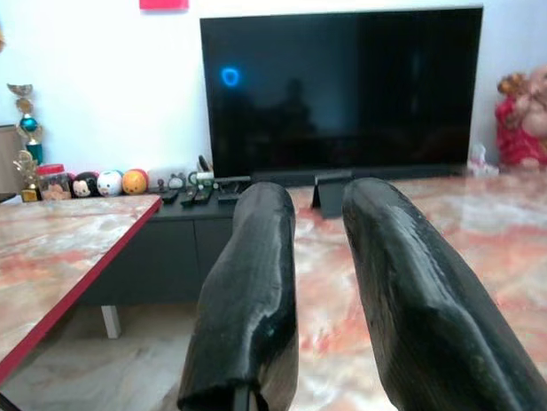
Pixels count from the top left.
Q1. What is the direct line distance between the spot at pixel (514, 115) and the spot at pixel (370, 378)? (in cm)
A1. Roughly 146.6 cm in a straight line.

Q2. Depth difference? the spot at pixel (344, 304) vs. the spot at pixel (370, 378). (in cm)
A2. 10.7 cm.

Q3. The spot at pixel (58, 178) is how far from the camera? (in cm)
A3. About 143.2 cm from the camera.

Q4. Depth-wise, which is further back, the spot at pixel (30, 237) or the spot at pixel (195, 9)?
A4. It's the spot at pixel (195, 9).

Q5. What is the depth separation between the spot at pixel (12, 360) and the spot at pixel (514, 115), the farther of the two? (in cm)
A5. Something like 102.2 cm.

